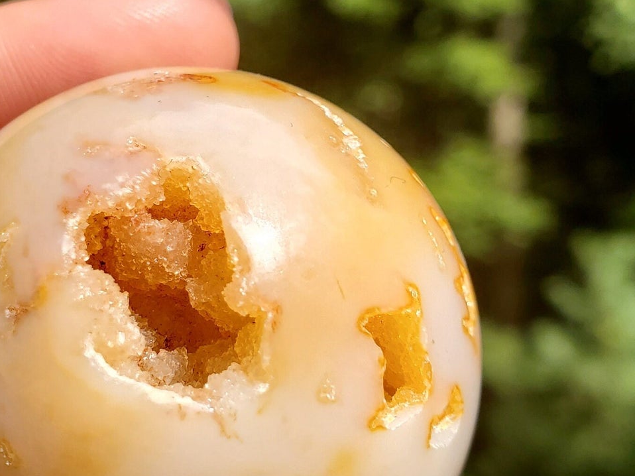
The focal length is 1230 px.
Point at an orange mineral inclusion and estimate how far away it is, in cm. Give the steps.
Location: (400, 358)
Edge pixels: (394, 425), (407, 284)
Span in pixels = sqrt((407 - 394)**2 + (425 - 284)**2) = 142 px
Actual span ~ 1.4 cm
Distance = focal length * actual span / span in pixels = 1230 * 1.4 / 142 = 12.1 cm
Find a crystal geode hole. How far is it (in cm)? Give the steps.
Location: (176, 279)
Edge pixels: (161, 170), (205, 384)
Span in pixels = sqrt((205 - 161)**2 + (384 - 170)**2) = 218 px
Actual span ~ 2.0 cm
Distance = focal length * actual span / span in pixels = 1230 * 2.0 / 218 = 11.3 cm
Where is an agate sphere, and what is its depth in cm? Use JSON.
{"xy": [183, 362], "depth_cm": 11.3}
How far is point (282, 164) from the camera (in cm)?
11.5
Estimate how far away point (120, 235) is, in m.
0.115
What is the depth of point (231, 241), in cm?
11.1
